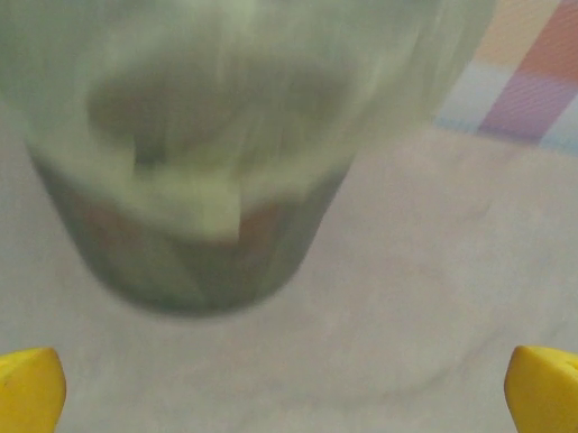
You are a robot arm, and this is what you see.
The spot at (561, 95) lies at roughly 535 millimetres from the camera.
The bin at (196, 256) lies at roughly 249 millimetres from the camera.
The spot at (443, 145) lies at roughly 533 millimetres from the camera.
